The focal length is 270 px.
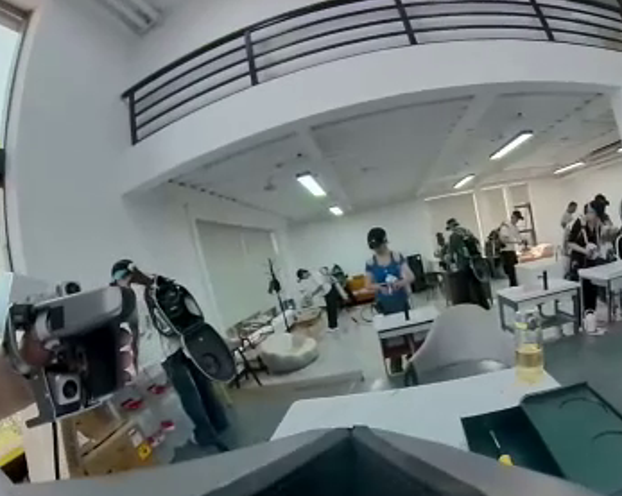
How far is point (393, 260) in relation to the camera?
8.148ft

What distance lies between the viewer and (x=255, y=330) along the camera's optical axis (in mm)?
4684

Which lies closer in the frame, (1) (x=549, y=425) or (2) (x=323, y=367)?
(1) (x=549, y=425)

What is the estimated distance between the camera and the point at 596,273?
1854mm

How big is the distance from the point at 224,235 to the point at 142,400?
123.64 inches

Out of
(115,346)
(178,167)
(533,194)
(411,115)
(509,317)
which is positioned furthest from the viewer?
(533,194)

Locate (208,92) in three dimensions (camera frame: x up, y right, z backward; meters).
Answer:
(1.605, -1.060, -2.659)

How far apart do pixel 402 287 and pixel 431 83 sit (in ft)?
5.92

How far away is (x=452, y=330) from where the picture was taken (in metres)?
1.10

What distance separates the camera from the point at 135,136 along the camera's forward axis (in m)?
2.85

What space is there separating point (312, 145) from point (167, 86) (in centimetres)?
175.3

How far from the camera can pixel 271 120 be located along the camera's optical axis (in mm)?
2324

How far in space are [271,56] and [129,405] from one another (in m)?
3.28

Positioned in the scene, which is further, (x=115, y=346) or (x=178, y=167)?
(x=178, y=167)

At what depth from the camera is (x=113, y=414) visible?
4.773 ft

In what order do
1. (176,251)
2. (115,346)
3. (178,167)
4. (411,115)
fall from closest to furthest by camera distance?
(115,346) < (178,167) < (411,115) < (176,251)

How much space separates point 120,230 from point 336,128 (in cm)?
253.6

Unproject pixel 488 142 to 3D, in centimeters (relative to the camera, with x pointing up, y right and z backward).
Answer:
(182.4, 277.1, -380.0)

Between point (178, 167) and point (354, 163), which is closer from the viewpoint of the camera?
point (178, 167)

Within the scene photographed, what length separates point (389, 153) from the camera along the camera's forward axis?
13.054 ft

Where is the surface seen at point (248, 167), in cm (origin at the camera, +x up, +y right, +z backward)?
(109.0, -84.8, -370.1)

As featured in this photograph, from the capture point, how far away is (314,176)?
376.5 centimetres

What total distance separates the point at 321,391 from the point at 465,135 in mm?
3831
